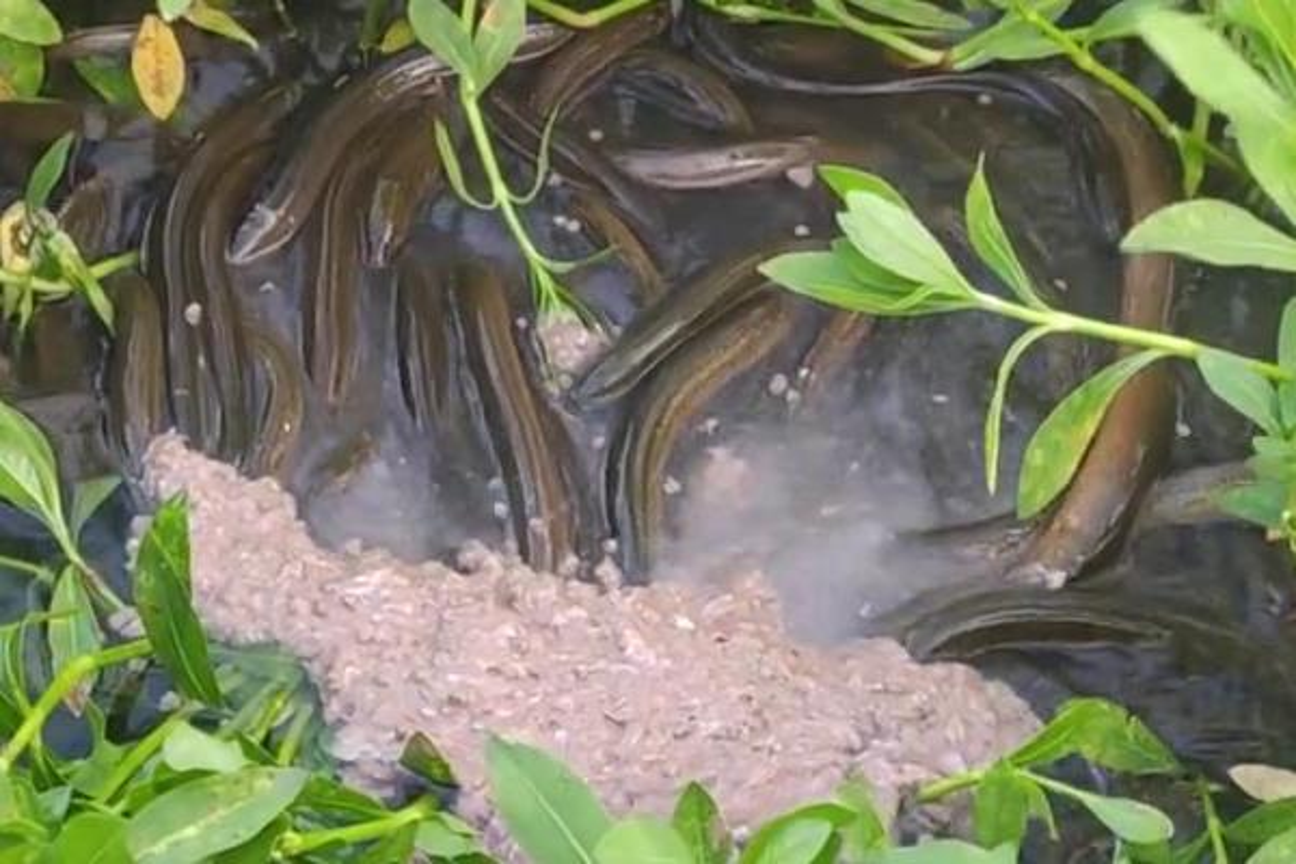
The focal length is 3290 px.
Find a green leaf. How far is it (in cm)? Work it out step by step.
Pixel: (173, 603)
Edges: (158, 508), (191, 696)
Size in the image = √((191 − 158)² + (696 − 508)²) = 191 px
Real size ≈ 7.0 cm
Depth = focal length × real size ÷ size in the image = 3290 × 7.0 ÷ 191 = 120.6 cm
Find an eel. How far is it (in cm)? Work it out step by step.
Pixel: (519, 426)
Edges: (465, 264), (564, 567)
Size in the image = √((564 − 465)² + (567 − 264)²) = 319 px
Real size ≈ 13.8 cm
Depth = focal length × real size ÷ size in the image = 3290 × 13.8 ÷ 319 = 142.3 cm
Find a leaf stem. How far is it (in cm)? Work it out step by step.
Pixel: (355, 830)
Edges: (275, 849), (435, 811)
Size in the image = √((435 − 275)² + (849 − 811)²) = 164 px
Real size ≈ 5.8 cm
Depth = focal length × real size ÷ size in the image = 3290 × 5.8 ÷ 164 = 116.4 cm
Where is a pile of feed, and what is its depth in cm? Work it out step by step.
Pixel: (575, 664)
Edges: (193, 579), (1016, 741)
Size in the image = √((1016 − 193)² + (741 − 579)²) = 839 px
Real size ≈ 34.0 cm
Depth = focal length × real size ÷ size in the image = 3290 × 34.0 ÷ 839 = 133.3 cm
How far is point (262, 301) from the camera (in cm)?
147.7
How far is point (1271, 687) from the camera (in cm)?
135.6
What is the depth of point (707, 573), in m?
1.401
